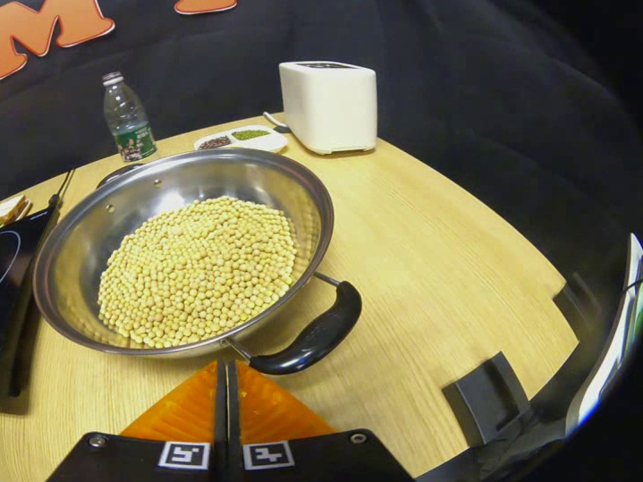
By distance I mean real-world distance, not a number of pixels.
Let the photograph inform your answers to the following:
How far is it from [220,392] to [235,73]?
741 millimetres

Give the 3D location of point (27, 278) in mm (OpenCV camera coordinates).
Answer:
(-272, 43, 162)

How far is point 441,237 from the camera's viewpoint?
286 millimetres

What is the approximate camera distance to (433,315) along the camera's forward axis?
8.34 inches

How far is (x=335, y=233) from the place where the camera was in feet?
0.944

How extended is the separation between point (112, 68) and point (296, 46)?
47.0 cm

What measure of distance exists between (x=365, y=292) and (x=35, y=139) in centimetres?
78.8

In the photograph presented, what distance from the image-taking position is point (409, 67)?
63.5 cm

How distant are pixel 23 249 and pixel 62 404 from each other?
0.694 feet

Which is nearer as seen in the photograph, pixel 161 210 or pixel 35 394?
pixel 35 394

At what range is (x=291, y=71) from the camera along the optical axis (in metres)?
0.376

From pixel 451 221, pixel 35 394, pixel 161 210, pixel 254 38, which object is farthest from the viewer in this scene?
pixel 254 38

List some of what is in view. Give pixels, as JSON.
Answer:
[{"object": "steel pot", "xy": [187, 257]}]

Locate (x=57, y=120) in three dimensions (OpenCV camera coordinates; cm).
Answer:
(-58.1, -34.3, 39.8)

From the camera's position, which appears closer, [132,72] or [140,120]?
[140,120]

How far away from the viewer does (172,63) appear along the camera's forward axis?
48.5cm

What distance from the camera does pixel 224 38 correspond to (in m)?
0.505

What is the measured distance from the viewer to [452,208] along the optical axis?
1.073 ft
